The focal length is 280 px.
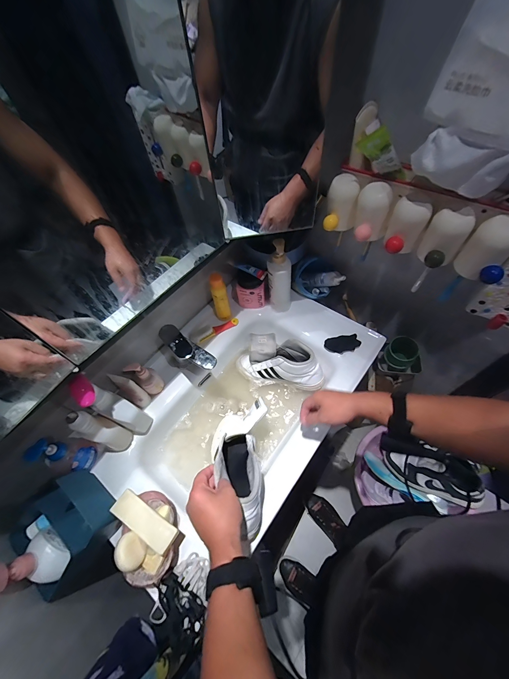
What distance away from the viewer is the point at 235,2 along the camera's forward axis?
2.502 feet

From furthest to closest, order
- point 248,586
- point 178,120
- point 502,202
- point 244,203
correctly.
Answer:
point 244,203
point 178,120
point 502,202
point 248,586

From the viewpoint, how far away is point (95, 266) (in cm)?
98.2

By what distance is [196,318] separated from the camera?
0.875 metres

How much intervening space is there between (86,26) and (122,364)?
1.334 metres

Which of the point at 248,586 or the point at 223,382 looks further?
the point at 223,382

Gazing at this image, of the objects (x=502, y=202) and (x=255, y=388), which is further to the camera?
(x=255, y=388)

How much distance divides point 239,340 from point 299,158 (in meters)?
0.685

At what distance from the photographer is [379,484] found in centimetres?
105.0

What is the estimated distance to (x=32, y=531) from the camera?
1.913 feet

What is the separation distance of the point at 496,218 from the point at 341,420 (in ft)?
1.433

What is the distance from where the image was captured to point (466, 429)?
40.9 cm

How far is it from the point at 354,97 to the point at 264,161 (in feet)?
2.016

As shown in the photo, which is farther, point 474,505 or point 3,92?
point 3,92

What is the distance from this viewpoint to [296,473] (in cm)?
65.1

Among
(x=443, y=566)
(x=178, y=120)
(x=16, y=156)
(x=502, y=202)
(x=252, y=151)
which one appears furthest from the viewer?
(x=252, y=151)

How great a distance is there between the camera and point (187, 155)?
2.734ft

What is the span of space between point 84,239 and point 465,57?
3.332 feet

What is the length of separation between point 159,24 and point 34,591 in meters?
1.169

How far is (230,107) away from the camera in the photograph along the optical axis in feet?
3.262

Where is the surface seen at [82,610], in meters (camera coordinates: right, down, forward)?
(-0.336, 0.531, 0.542)

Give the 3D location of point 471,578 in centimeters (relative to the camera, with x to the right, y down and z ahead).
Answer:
(18.6, 20.5, 23.7)

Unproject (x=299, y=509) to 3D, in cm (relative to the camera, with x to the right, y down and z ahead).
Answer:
(20.3, 76.5, 124.7)
